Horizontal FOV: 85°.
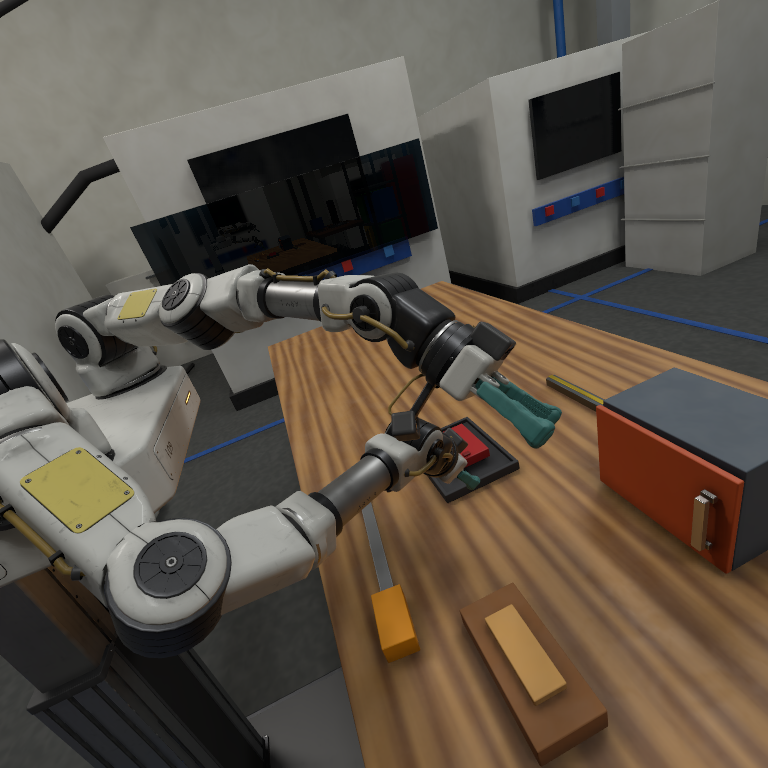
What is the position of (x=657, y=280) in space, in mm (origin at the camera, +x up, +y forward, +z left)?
(893, 3577, -2361)

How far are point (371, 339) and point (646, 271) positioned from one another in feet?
13.946

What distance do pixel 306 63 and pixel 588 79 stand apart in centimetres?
359.3

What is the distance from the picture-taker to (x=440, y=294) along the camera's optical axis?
2063 millimetres

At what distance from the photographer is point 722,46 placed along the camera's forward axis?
2743mm

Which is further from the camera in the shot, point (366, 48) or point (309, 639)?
point (366, 48)

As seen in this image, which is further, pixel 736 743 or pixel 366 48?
pixel 366 48

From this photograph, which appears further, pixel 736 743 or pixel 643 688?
pixel 643 688

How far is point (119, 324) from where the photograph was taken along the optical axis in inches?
25.09

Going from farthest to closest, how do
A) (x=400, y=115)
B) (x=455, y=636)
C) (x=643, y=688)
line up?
(x=400, y=115)
(x=455, y=636)
(x=643, y=688)

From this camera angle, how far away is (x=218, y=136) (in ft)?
9.598

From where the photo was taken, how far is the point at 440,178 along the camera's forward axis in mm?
4552

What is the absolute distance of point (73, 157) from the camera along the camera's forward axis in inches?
192.91

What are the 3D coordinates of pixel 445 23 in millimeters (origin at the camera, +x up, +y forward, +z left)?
(4877, 5607, -832)

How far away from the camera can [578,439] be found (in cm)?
88.3

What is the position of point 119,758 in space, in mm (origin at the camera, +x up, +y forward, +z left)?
(-628, 695, 444)

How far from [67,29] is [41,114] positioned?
3.061 ft

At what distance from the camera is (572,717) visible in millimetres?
453

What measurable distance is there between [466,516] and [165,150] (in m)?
3.247

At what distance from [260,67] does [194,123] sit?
314.3 centimetres

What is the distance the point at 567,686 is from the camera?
479 mm

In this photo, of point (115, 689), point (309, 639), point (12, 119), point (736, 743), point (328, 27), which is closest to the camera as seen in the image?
point (736, 743)

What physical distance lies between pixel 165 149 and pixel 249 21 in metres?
3.441
